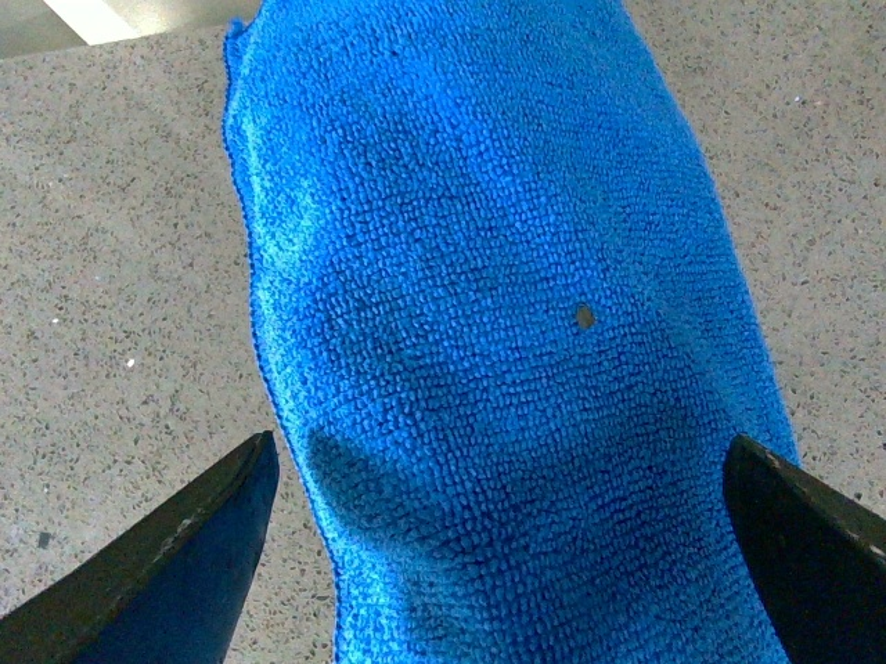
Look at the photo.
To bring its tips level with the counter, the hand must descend 6.0 inches.
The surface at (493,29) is 5.9 inches above the counter.
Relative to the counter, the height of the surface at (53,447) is 0.0 inches.
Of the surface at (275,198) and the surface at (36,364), the surface at (36,364) is lower.
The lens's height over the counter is 10.1 inches.
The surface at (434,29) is 6.1 inches above the counter.
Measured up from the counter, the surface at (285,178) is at 6.1 inches.
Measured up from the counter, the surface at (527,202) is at 6.1 inches.
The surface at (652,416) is 5.7 inches above the counter.
